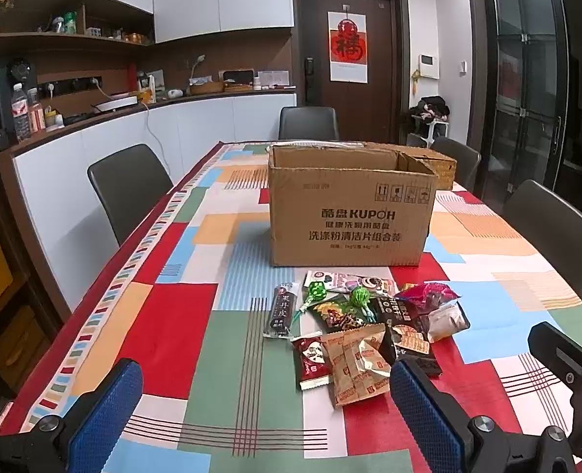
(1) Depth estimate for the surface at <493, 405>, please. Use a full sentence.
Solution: The camera depth at the surface at <493, 405> is 220 mm.
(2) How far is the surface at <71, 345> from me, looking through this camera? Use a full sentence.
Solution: From the viewpoint of this photo, the surface at <71, 345> is 281 mm away.
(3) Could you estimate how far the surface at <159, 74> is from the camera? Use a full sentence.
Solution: The distance from the camera to the surface at <159, 74> is 2069 mm.
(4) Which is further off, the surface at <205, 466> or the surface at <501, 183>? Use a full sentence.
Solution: Between the surface at <205, 466> and the surface at <501, 183>, the one lying at greater depth is the surface at <501, 183>.
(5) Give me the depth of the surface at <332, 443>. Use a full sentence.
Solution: The surface at <332, 443> has a depth from the camera of 206 mm.
